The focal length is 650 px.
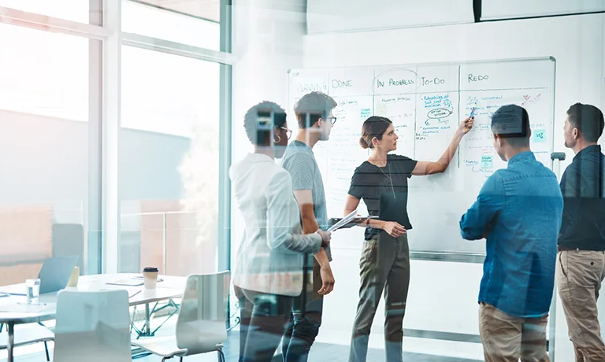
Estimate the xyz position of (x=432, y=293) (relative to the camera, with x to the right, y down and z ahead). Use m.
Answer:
(0.71, 0.61, 3.53)

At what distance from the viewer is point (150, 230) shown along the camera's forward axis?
3416 mm

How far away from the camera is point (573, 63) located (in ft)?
11.1

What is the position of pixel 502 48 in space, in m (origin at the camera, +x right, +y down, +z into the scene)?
(1.07, -0.71, 3.46)

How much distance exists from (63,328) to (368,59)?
2071mm

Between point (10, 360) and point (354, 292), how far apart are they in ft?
5.60

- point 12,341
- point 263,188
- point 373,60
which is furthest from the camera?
point 373,60

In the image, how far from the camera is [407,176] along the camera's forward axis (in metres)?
3.41

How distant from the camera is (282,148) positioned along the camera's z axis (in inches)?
123

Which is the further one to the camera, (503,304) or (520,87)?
(520,87)

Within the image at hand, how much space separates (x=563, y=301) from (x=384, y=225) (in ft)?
3.10

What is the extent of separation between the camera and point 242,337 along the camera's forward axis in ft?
10.7

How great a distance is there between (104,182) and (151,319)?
778 mm

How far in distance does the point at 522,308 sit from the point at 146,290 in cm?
170

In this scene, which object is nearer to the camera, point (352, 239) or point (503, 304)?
point (503, 304)

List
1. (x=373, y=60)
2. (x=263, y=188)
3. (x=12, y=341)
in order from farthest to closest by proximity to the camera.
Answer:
1. (x=373, y=60)
2. (x=263, y=188)
3. (x=12, y=341)

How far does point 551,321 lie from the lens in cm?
337

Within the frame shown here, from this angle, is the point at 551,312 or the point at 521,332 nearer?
the point at 521,332

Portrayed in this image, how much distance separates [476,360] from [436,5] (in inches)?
77.3

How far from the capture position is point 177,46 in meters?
3.42

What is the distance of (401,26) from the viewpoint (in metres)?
3.64

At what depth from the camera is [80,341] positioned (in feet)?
8.58

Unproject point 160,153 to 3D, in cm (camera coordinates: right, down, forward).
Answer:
(-75, -15, 342)
